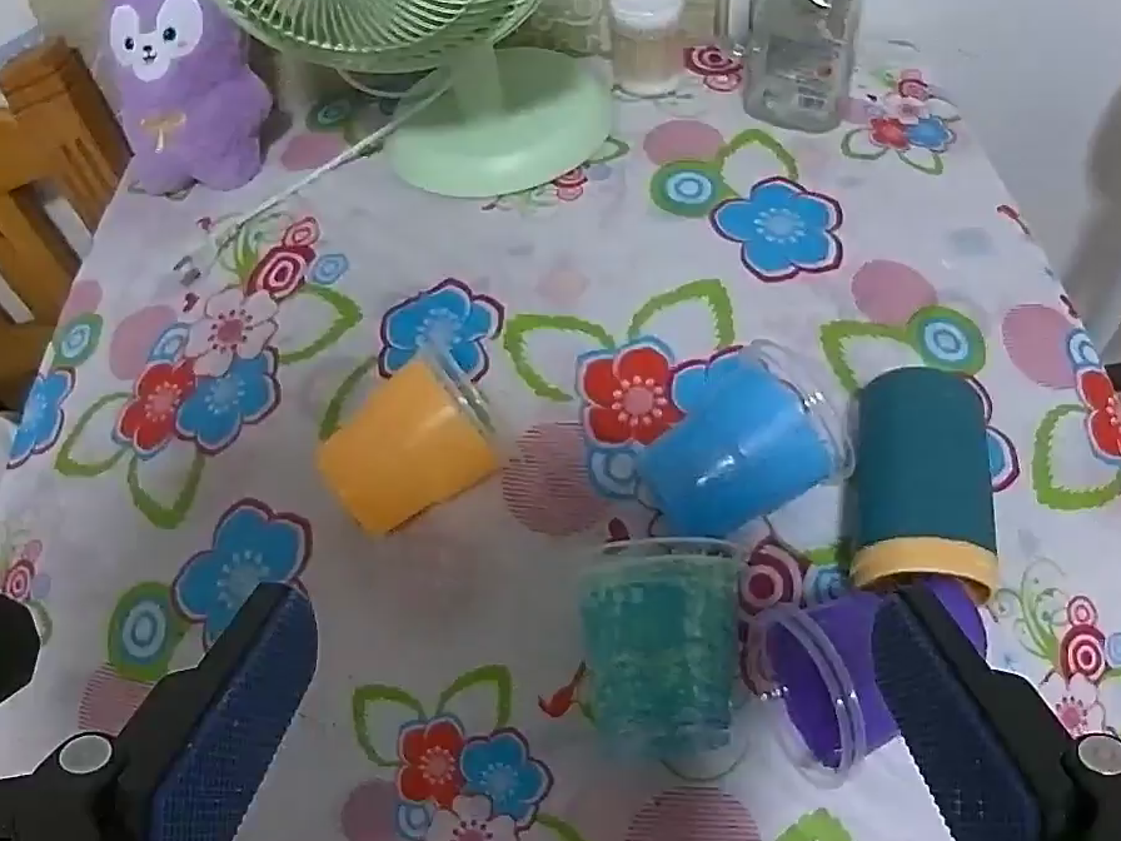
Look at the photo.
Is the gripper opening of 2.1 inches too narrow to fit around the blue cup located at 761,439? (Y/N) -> Y
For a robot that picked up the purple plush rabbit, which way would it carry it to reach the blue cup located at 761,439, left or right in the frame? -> right
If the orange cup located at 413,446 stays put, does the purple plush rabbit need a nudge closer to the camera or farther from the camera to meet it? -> closer
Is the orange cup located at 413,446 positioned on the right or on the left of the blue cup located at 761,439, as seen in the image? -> left
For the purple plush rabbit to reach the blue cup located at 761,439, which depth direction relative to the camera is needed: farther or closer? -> closer
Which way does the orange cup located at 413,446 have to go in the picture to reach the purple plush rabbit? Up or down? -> up
